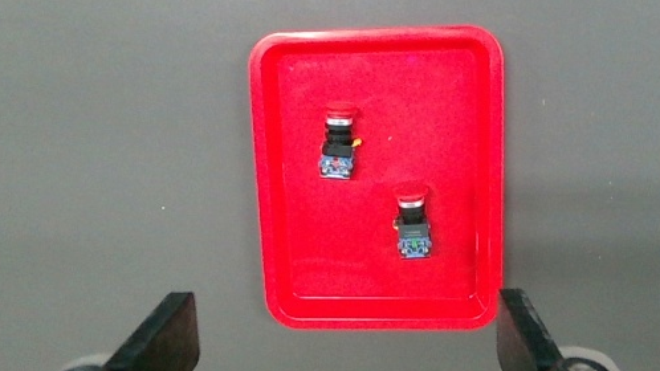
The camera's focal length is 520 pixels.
Move the end effector until it points at the red tray near (280, 85) — how far in each direction, sideways and vertical (metres)? Answer: 0.102 m to the left / 0.076 m up
What advance is still needed to bring the fingertips level with the red tray near (280, 85) (metres)? Answer: 0.411 m
